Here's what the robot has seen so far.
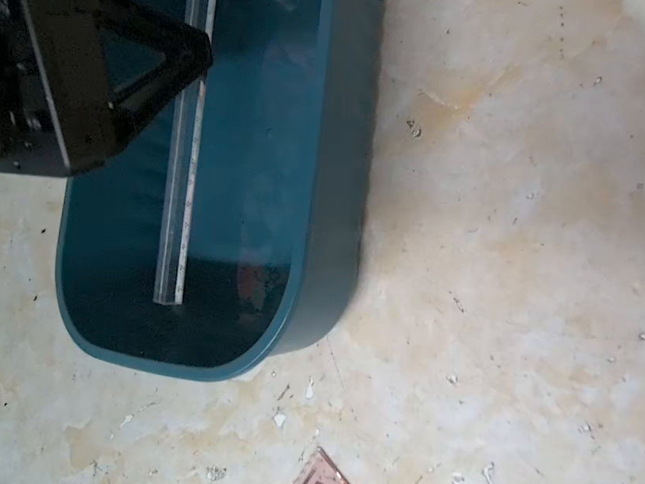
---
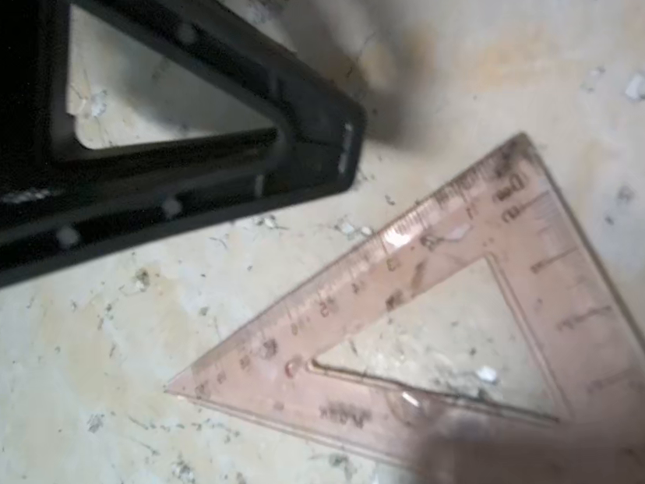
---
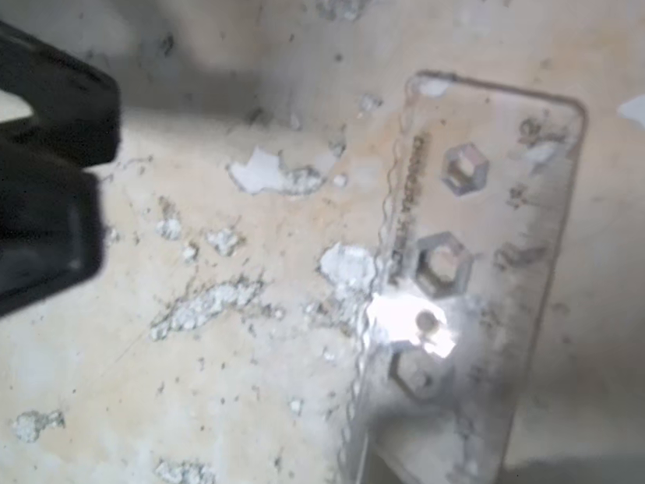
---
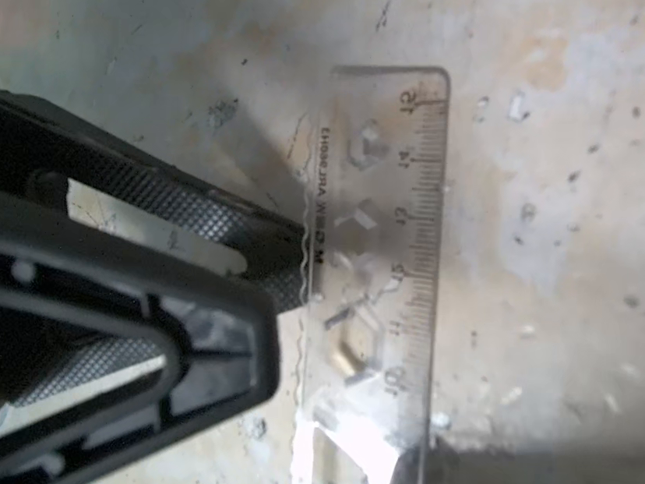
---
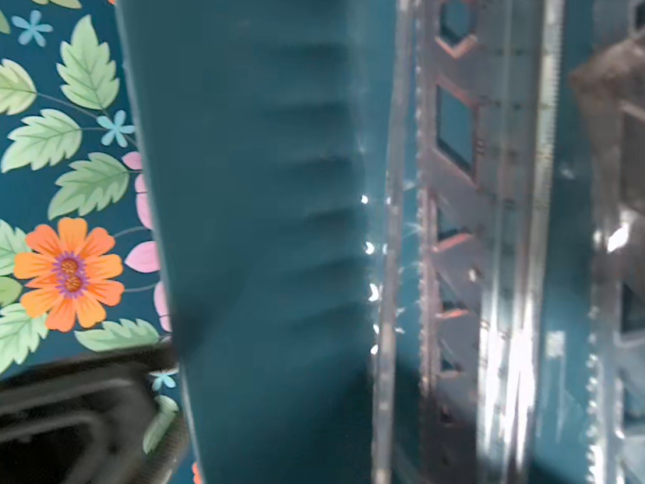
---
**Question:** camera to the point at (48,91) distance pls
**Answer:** about 516 mm

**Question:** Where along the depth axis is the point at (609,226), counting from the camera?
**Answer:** about 95 mm

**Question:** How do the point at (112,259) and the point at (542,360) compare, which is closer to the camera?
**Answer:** the point at (542,360)

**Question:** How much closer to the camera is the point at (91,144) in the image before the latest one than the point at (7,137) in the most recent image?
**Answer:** 401 mm

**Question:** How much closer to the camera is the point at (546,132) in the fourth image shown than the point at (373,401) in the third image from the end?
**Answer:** 27 mm

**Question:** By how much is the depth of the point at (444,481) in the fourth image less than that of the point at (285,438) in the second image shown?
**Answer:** 33 mm

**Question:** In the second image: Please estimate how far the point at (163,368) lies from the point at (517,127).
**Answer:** about 115 mm

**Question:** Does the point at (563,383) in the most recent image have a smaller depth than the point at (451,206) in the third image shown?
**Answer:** no

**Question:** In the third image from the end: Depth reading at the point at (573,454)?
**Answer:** about 88 mm

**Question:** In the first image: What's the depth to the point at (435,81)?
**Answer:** about 256 mm

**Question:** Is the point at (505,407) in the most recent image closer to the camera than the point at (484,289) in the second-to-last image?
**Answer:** no

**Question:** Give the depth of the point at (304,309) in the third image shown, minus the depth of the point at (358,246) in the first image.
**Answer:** -156 mm

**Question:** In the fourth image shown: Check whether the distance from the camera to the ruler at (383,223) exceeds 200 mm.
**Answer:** no

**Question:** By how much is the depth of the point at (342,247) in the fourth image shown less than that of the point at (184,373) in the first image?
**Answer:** 124 mm

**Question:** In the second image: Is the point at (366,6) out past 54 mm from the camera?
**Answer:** yes

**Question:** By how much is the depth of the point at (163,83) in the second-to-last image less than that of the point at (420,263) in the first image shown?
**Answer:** 80 mm

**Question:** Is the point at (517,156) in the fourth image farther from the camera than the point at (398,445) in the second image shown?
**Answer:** no

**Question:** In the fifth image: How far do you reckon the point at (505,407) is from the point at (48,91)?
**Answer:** about 520 mm

